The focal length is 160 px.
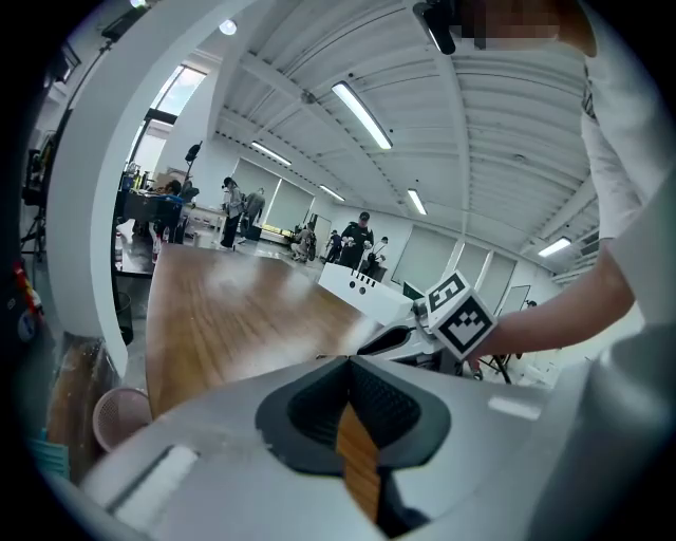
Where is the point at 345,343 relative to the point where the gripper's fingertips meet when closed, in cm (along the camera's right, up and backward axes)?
(-0.3, -11.3, -25.8)

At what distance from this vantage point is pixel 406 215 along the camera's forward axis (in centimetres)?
438.0

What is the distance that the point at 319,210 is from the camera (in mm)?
5499

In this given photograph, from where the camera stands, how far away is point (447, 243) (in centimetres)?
400.6

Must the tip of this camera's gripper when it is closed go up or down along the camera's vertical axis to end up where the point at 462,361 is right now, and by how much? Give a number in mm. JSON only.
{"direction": "down", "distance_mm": 60}

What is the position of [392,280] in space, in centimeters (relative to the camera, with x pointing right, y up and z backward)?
(146.2, -16.7, -468.0)

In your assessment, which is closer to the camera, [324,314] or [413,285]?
[324,314]

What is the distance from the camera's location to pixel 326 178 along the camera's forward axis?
436.9cm

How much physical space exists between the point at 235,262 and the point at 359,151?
10.422 feet

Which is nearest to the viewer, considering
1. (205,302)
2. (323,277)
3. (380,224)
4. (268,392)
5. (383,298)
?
(268,392)

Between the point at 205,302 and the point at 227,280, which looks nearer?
the point at 205,302

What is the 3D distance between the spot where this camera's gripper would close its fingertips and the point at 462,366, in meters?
0.178

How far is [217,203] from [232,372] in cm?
581.6

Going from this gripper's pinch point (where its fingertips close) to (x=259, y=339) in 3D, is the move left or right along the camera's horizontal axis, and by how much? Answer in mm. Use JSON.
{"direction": "left", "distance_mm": 165}

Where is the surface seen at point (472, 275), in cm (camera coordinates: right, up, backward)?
(355.3, -0.5, -371.1)

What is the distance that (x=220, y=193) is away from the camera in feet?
12.786

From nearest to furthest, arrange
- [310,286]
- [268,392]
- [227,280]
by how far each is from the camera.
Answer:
[268,392] < [227,280] < [310,286]

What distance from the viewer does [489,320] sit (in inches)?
5.79

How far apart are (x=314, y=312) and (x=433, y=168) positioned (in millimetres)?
3298

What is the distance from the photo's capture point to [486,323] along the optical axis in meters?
0.148

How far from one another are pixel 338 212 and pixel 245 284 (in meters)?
5.293

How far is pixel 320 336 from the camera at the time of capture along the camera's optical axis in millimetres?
358

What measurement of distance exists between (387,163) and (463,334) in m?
3.673

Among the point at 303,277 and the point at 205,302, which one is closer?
the point at 205,302

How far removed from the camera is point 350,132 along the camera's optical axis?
226.4 cm

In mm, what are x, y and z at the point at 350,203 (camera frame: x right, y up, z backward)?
(215, 2388, -5044)

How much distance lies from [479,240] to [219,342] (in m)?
5.347
